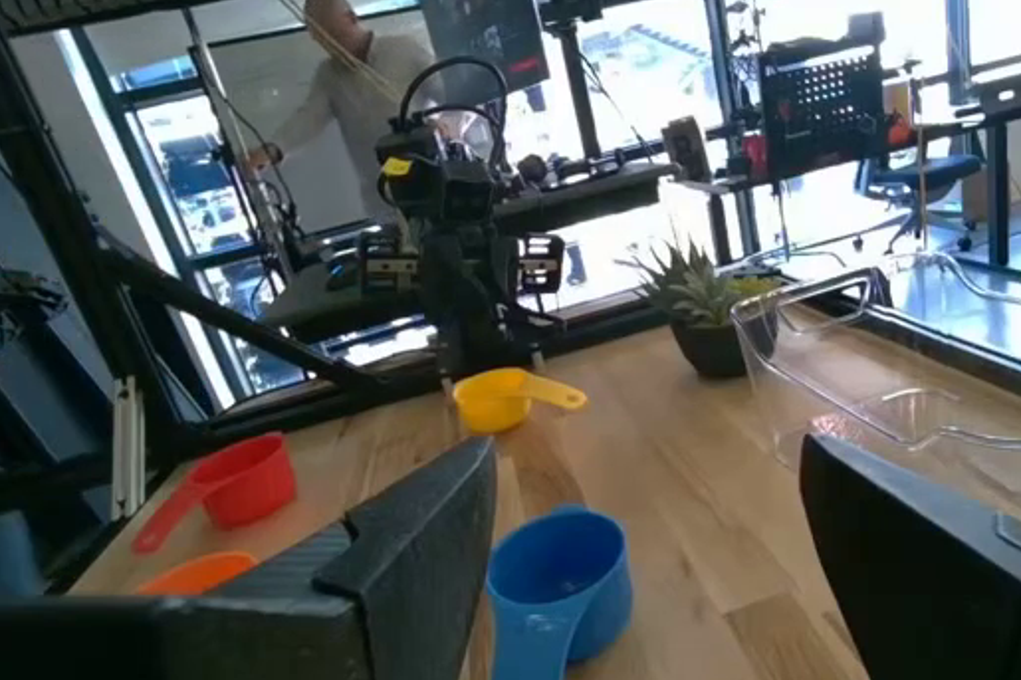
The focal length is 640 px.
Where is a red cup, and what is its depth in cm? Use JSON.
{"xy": [240, 480], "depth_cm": 52.9}
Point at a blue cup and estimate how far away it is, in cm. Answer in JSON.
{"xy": [558, 579], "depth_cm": 36.6}
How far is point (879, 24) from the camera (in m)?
2.441
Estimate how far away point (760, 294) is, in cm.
58.0
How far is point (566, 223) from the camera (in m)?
1.156
